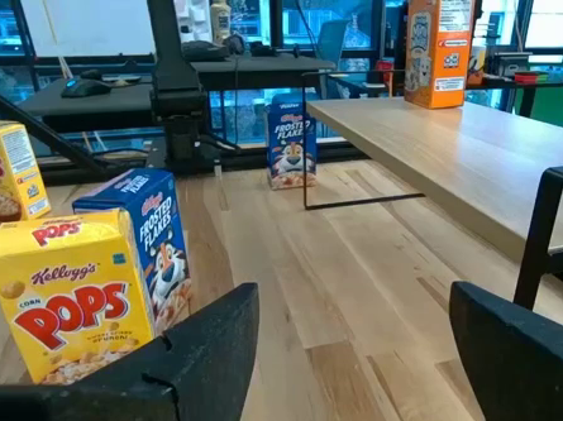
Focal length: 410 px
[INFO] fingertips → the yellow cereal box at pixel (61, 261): 20 cm.
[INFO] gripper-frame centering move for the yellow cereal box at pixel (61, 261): 16 cm to the left / 4 cm down.
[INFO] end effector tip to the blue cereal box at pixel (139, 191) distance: 24 cm.
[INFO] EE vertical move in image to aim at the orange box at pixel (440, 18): Up.
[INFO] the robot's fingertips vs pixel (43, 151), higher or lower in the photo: Lower.
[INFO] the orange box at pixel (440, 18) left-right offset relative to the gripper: 11 cm to the right.
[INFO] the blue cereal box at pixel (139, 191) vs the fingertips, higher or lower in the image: Higher.
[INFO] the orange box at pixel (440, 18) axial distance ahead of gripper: 37 cm.
